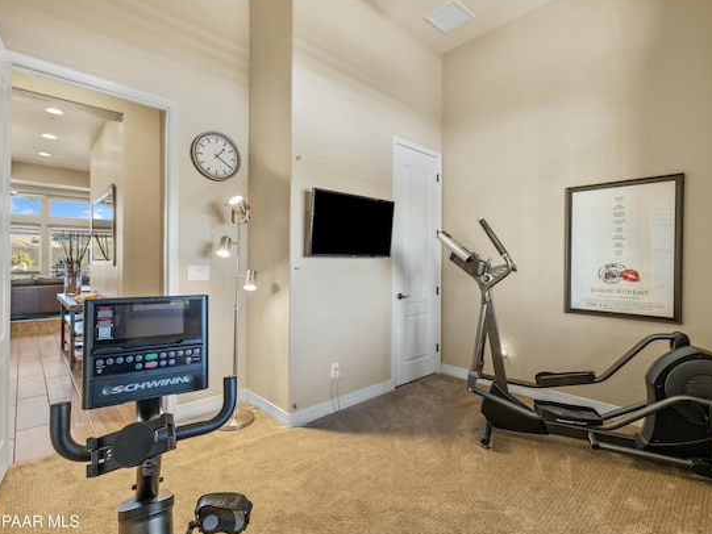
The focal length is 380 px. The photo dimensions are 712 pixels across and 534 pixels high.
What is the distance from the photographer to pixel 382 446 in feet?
8.40

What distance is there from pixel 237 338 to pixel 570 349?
2826 millimetres

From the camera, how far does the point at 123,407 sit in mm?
3405

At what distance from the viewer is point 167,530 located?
91cm

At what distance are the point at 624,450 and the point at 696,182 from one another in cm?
191

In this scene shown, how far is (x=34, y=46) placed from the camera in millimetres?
2399

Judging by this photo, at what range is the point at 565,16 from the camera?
10.6ft

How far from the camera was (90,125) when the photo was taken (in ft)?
18.3

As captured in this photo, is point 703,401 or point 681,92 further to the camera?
point 681,92

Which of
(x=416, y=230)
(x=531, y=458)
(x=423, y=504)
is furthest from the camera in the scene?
(x=416, y=230)

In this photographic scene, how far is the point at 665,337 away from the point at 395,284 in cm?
209

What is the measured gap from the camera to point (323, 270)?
10.1ft

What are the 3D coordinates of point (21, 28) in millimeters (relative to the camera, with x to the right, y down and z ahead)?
(-2014, -1442, 2355)

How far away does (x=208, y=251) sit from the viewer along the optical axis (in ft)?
10.3

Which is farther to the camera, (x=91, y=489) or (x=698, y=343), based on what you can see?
(x=698, y=343)

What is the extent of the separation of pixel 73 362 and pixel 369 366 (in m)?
3.49

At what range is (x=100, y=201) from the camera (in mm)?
5059

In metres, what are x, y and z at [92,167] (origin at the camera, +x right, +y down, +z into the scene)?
(-4.10, -1.55, 6.06)

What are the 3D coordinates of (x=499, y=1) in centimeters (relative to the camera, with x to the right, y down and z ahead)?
(130, -239, 335)

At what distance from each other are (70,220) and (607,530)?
11238 mm

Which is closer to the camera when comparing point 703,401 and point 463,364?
point 703,401

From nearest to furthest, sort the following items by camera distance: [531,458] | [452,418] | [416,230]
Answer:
[531,458]
[452,418]
[416,230]

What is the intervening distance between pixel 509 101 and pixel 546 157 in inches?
27.5
